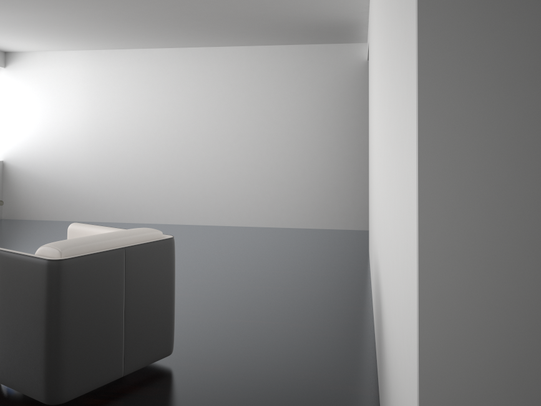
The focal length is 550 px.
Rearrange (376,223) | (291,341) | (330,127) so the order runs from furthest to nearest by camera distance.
(330,127)
(291,341)
(376,223)

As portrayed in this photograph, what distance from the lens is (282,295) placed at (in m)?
4.32

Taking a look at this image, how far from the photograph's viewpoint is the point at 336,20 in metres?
5.80

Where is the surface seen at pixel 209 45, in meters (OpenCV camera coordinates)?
(-0.85, -2.16, 7.37)

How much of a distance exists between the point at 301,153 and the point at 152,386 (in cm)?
505

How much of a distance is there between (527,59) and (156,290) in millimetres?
2379

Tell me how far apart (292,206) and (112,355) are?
5.04 m

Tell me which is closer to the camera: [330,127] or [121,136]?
[330,127]

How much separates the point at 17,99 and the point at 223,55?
10.6ft

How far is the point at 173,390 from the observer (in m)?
2.71

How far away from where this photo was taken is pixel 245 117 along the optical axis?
7534mm

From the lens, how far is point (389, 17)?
61.8 inches

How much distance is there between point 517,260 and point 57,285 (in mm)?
2036

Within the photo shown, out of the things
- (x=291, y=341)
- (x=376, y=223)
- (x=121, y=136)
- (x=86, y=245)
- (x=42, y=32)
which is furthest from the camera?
(x=121, y=136)

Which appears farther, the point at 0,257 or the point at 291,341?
the point at 291,341

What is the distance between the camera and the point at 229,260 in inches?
217

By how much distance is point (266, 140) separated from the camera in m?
7.52

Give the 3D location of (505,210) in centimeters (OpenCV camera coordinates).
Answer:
(34, 1, 81)

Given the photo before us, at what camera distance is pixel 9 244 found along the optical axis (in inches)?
248

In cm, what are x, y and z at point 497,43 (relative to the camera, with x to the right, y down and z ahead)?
(33, -23, 78)

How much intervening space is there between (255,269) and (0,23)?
159 inches

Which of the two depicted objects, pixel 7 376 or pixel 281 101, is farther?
pixel 281 101

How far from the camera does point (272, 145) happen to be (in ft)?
24.7
